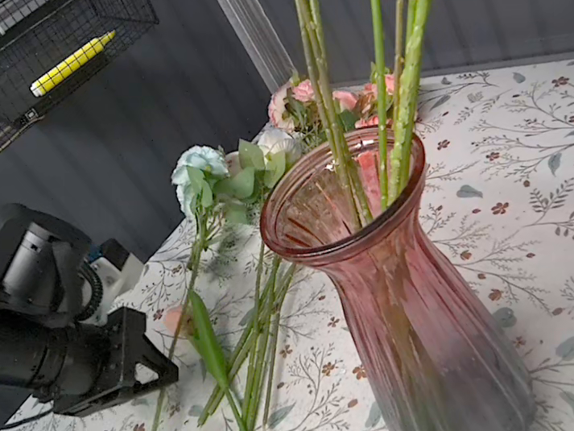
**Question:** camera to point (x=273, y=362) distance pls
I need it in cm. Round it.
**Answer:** 54 cm

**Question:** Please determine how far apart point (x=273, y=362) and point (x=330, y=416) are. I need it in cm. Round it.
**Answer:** 9 cm

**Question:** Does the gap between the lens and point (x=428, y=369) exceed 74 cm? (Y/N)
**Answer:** N

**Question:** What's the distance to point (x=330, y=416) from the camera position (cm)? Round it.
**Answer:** 47 cm

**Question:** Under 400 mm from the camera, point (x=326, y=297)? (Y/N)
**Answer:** N

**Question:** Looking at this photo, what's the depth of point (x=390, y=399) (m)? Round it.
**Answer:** 0.34 m

